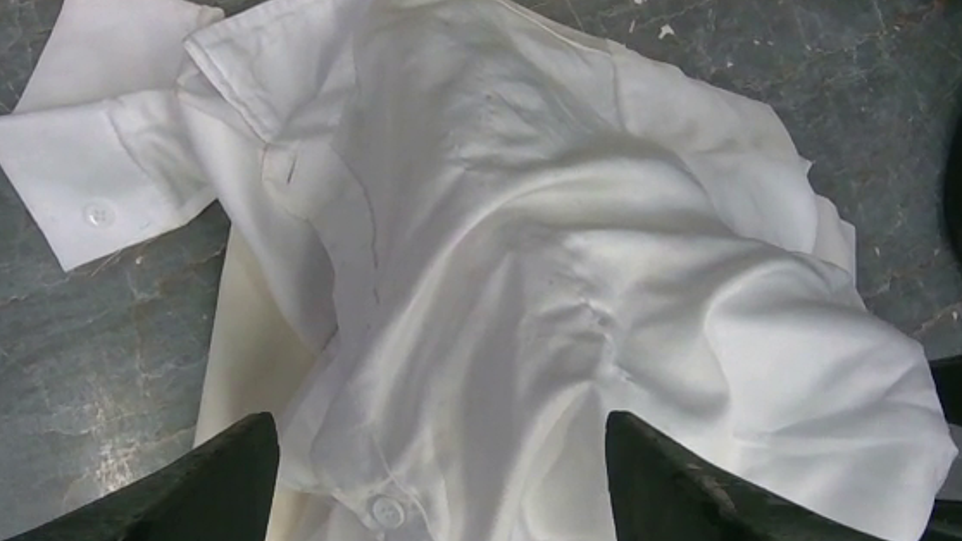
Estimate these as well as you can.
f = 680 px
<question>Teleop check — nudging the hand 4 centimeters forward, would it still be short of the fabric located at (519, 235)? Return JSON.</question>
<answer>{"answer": true}</answer>
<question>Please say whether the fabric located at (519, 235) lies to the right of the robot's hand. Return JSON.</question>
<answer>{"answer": true}</answer>
